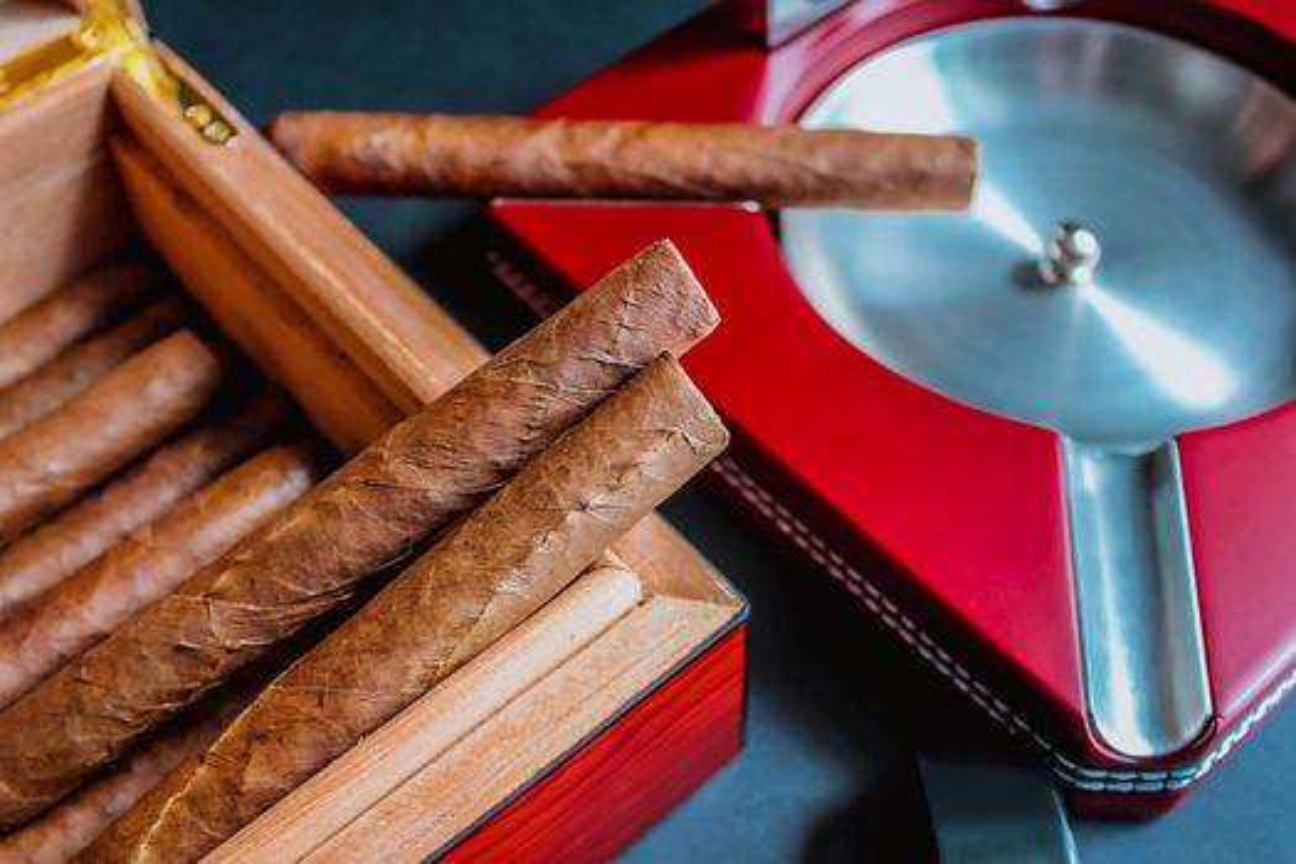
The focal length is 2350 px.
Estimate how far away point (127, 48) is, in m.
0.428
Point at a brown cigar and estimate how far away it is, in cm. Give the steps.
Location: (625, 161)
Endpoints: (270, 137), (976, 171)
Size in the image = sqrt((976 - 270)^2 + (171 - 137)^2) = 707 px
Physical size ≈ 13.0 cm
Distance from the camera = focal length * physical size / size in the image = 2350 * 13.0 / 707 = 43.2 cm
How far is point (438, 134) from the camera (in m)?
0.433
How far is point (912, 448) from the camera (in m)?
0.414
